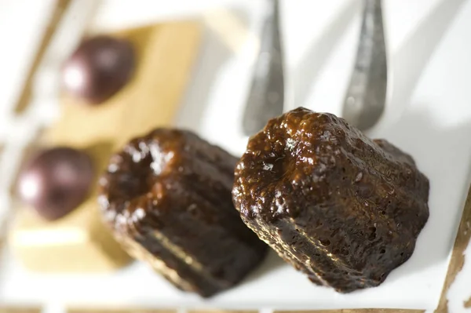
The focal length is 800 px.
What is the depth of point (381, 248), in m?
0.18
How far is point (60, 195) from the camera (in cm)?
24.7
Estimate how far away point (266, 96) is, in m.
0.23
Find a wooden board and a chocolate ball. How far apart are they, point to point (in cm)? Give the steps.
Wooden board: at (101, 141), depth ≈ 25.5 cm
Chocolate ball: at (56, 181), depth ≈ 24.7 cm
Offset in the image plane ≈ 1.8 cm
Depth offset = 25.5 − 24.7 = 0.8 cm
Total distance = √(offset in the image plane² + depth offset²) = √(1.8² + 0.8²) = 2.0 cm
